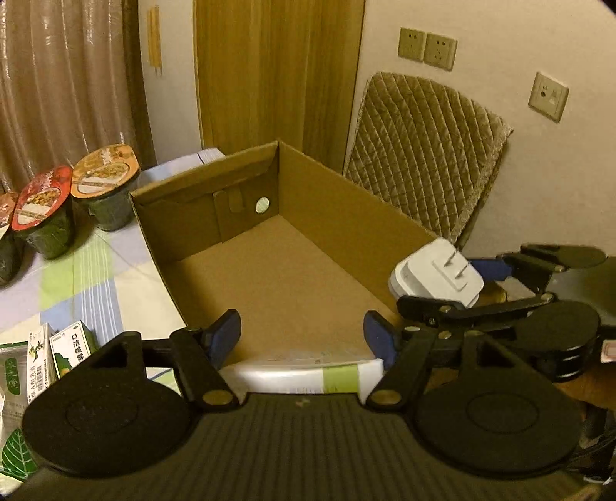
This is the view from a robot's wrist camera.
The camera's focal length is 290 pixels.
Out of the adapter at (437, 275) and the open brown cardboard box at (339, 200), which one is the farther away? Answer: The open brown cardboard box sits farther back.
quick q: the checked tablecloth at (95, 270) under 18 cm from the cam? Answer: No.
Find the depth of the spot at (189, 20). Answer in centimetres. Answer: 43.9 cm, roughly.
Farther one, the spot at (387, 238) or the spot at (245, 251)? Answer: The spot at (245, 251) is the more distant one.
